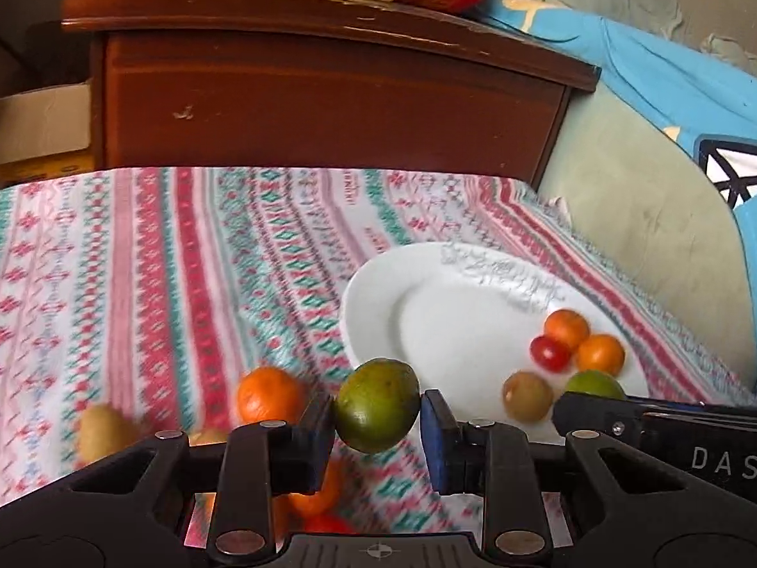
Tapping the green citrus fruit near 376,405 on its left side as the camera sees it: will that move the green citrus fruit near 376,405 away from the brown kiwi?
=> yes
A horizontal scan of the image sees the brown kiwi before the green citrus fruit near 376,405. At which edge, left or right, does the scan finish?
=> right
